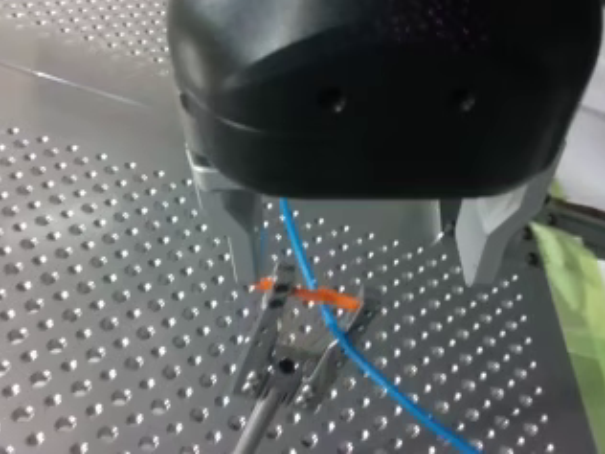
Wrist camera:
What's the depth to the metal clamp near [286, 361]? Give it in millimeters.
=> 197
